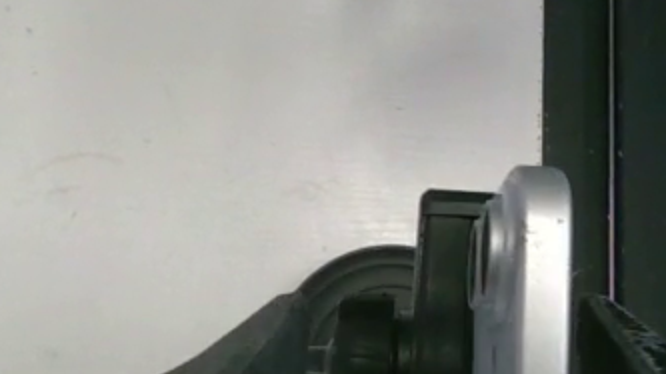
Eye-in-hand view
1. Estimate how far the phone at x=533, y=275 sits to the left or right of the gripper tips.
Just about 1.3 cm to the right.
